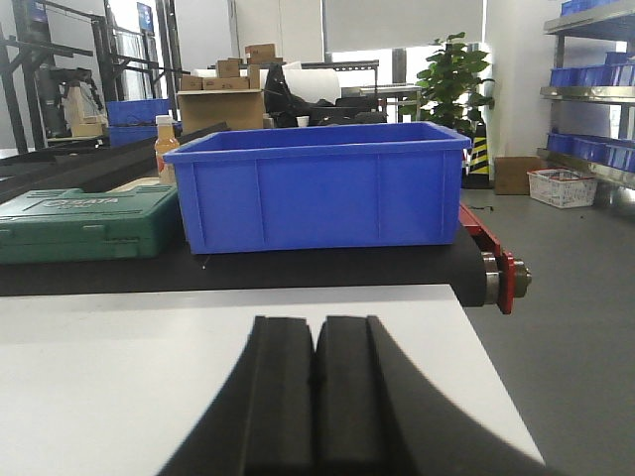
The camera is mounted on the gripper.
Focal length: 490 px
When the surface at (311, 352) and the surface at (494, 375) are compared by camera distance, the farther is the surface at (494, 375).
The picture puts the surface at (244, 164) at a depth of 76.9 centimetres.
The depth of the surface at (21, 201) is 95.4 centimetres.
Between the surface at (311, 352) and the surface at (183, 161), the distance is 70.3 centimetres.
